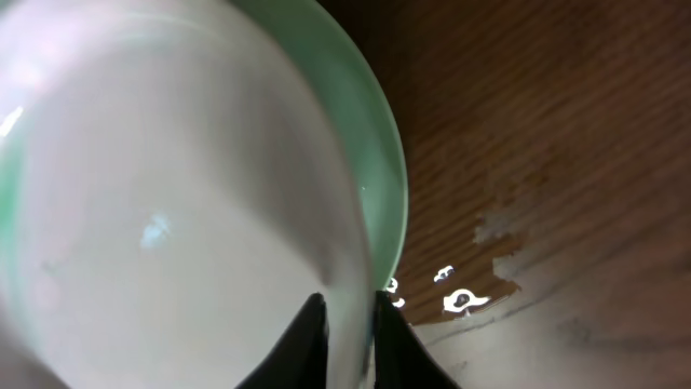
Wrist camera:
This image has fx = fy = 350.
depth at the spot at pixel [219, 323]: 6 inches.
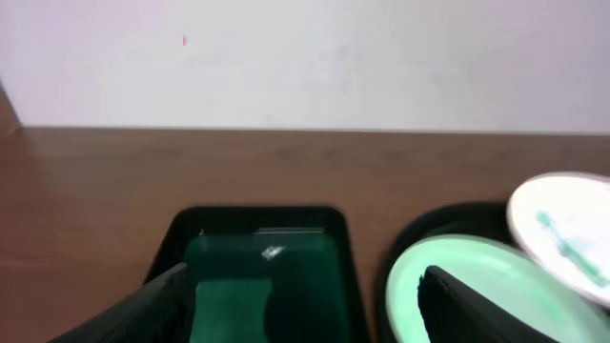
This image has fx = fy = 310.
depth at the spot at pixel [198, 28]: 20 inches.
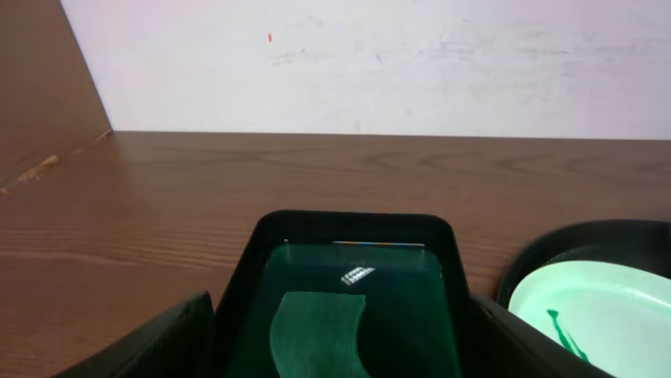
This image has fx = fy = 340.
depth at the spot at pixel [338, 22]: 20 inches.
